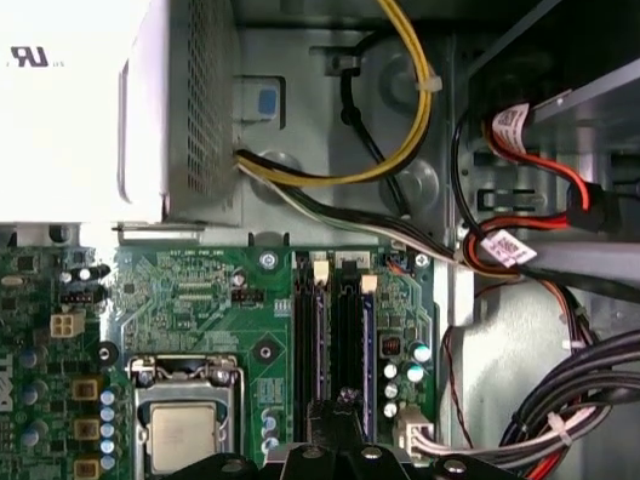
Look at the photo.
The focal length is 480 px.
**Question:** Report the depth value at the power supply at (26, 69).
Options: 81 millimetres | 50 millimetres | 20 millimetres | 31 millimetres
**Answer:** 81 millimetres

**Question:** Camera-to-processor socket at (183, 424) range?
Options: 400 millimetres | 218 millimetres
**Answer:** 218 millimetres

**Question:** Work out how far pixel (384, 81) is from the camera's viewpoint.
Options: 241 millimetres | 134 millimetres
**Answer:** 241 millimetres

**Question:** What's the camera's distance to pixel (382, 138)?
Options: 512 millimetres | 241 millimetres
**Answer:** 241 millimetres

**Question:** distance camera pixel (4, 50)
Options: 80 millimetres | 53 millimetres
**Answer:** 80 millimetres

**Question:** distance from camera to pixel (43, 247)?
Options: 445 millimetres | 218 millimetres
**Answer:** 218 millimetres

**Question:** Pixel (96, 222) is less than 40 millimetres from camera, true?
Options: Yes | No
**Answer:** No

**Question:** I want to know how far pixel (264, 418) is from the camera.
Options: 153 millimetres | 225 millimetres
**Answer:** 225 millimetres

